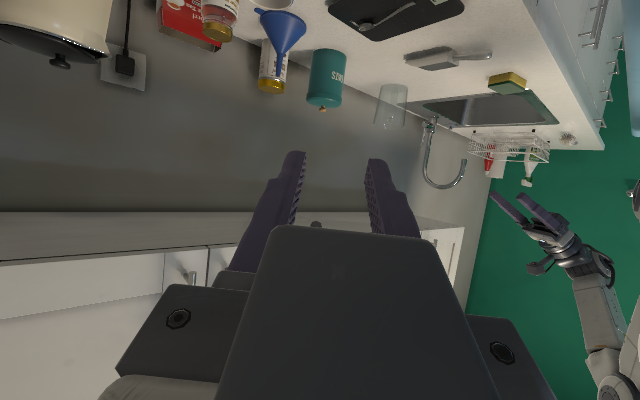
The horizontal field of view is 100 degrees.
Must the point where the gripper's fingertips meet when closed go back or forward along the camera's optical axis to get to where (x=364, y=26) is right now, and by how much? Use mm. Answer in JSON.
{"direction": "forward", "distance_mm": 428}

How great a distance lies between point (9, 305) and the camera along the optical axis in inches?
13.49

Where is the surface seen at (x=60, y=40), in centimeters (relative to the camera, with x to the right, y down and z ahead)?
(-35.9, -22.0, 37.6)

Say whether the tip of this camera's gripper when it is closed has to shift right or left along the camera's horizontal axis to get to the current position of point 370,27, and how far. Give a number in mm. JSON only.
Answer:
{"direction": "right", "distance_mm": 100}

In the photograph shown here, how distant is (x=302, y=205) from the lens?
3.392ft

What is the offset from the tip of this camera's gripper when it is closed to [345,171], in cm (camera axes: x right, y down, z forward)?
(9.8, -10.0, 98.3)

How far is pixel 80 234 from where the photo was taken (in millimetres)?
474

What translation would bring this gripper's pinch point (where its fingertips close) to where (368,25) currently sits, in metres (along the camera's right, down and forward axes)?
(0.096, -0.358, 0.423)

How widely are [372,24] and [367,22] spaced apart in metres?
0.020

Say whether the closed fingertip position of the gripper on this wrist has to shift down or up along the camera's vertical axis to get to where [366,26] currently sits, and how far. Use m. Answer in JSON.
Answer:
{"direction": "up", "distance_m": 0.359}

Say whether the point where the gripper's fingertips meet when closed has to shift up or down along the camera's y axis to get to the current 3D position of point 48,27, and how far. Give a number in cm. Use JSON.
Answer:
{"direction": "up", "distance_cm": 21.2}

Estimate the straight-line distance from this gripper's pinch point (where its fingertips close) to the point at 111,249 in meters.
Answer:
0.436

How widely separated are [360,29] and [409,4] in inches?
4.95

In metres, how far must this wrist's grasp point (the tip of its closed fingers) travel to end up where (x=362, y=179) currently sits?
1.078

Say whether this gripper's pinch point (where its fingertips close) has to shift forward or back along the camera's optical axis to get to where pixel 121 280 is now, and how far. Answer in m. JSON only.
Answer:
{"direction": "forward", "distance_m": 0.248}

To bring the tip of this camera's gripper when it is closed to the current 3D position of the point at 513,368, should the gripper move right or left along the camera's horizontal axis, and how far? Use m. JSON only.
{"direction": "right", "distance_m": 0.028}

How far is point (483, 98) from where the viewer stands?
55.59 inches

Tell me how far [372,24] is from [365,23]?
16 millimetres

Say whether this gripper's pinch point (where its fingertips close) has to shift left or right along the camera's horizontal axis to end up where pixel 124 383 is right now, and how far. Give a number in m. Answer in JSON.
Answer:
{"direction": "left", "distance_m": 0.043}

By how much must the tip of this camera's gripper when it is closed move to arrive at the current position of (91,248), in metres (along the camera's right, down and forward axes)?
(-0.362, 0.095, 0.253)
